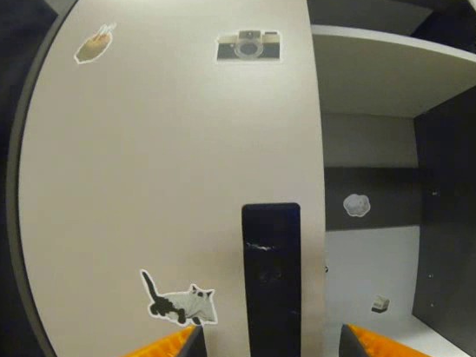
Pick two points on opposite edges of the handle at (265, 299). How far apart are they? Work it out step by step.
Real span ≈ 2.8 cm
Opposite edges: (245, 300), (301, 299)
Apparent span = √((301 − 245)² + (300 − 299)²) = 56 px
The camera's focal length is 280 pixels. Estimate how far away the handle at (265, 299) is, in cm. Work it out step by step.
Distance = focal length × real span ÷ apparent span = 280 × 2.8 ÷ 56 = 14.0 cm
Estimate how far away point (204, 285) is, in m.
0.164
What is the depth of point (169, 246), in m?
0.163
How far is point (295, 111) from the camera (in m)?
0.161
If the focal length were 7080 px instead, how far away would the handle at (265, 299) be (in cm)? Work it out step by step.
Distance = focal length × real span ÷ apparent span = 7080 × 2.8 ÷ 56 = 354.0 cm
